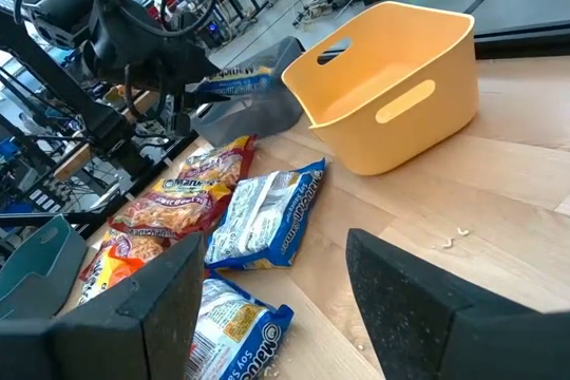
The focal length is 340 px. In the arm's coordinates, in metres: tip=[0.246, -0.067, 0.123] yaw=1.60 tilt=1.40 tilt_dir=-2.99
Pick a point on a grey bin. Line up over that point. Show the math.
Grey bin: at (264, 97)
Where the gripper would land: below the picture
Offset right in the picture ≈ -0.028 m
Offset up in the picture ≈ 0.393 m
Picture right, in the arm's axes = (cos(yaw), sin(yaw)) = (cos(1.60), sin(1.60)) = (-0.029, 1.000)
Picture up, in the arm's axes = (-sin(yaw), cos(yaw)) = (-1.000, -0.029)
Move = offset right · picture right + offset up · picture up = -0.028 · (-0.029, 1.000) + 0.393 · (-1.000, -0.029) = (-0.392, -0.039) m
Goal = tip + move = (0.246, -0.067) + (-0.392, -0.039) = (-0.146, -0.106) m
Distance to move = √((-0.392)² + (-0.039)²) = 0.394 m
Lined up already (within 0.02 m)? 0.394 ≥ 0.02, so no
